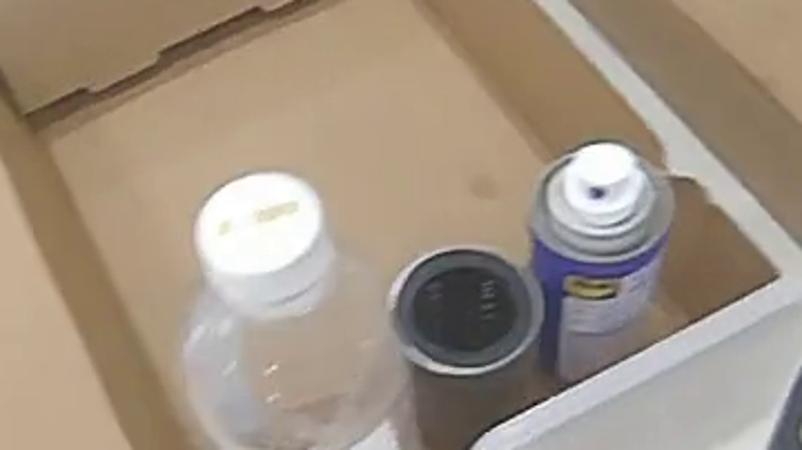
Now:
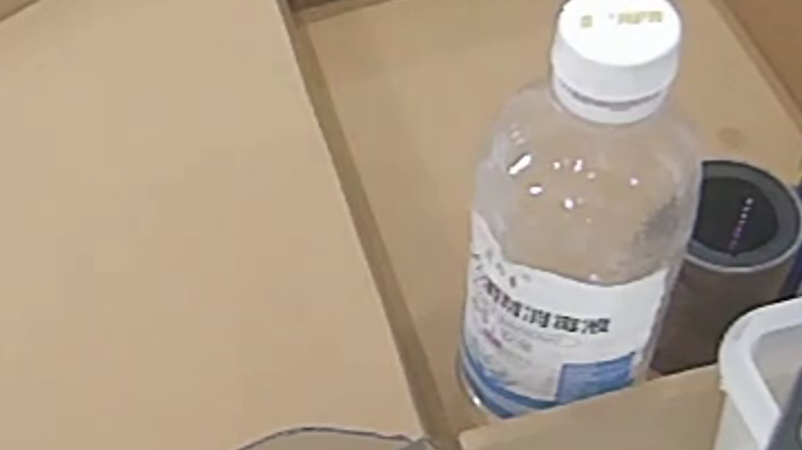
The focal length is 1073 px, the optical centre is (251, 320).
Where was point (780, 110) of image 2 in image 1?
[526, 147]
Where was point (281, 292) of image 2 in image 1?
out of view
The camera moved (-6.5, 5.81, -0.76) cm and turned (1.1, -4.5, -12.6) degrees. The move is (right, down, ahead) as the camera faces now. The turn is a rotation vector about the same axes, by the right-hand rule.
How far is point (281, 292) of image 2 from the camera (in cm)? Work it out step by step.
Same point in image 1: out of view, so can't triangulate
Depth by eye: about 38.0 cm
